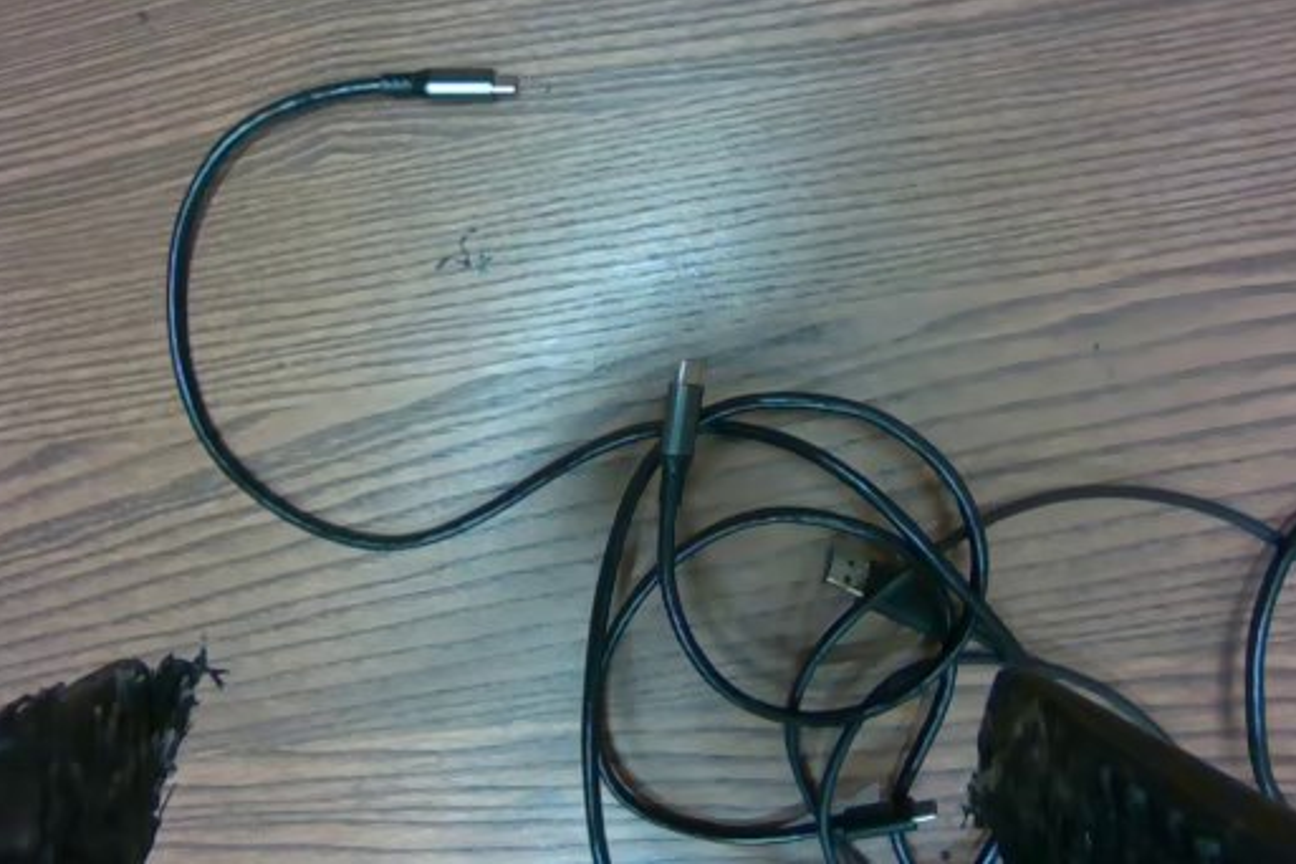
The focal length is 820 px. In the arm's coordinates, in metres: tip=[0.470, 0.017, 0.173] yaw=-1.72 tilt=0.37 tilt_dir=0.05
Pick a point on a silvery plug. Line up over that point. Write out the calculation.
Silvery plug: at (461, 87)
Going straight down, the gripper lands at: (630, 478)
Gap right in the picture ≈ -0.055 m
Gap up in the picture ≈ 0.126 m
Picture right, in the arm's axes = (cos(yaw), sin(yaw)) = (cos(-1.72), sin(-1.72)) = (-0.149, -0.989)
Picture up, in the arm's axes = (-sin(yaw), cos(yaw)) = (0.989, -0.149)
Move = gap right · picture right + gap up · picture up = -0.055 · (-0.149, -0.989) + 0.126 · (0.989, -0.149) = (0.133, 0.036) m
Goal = tip + move = (0.470, 0.017) + (0.133, 0.036) = (0.603, 0.053) m
Length of the move = √(0.133² + 0.036²) = 0.138 m
Already lined up (within 0.02 m)? 0.138 ≥ 0.02, so no
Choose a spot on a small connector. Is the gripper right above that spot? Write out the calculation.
Small connector: at (860, 564)
Going straight down, the gripper lands at: (630, 478)
Gap right in the picture ≈ 0.074 m
Gap up in the picture ≈ -0.027 m
Picture right, in the arm's axes = (cos(yaw), sin(yaw)) = (cos(-1.72), sin(-1.72)) = (-0.149, -0.989)
Picture up, in the arm's axes = (-sin(yaw), cos(yaw)) = (0.989, -0.149)
Move = gap right · picture right + gap up · picture up = 0.074 · (-0.149, -0.989) + (-0.027) · (0.989, -0.149) = (-0.038, -0.069) m
Goal = tip + move = (0.470, 0.017) + (-0.038, -0.069) = (0.432, -0.052) m
Length of the move = √((-0.038)² + (-0.069)²) = 0.079 m
Lined up (within 0.02 m)? 0.079 ≥ 0.02, so no
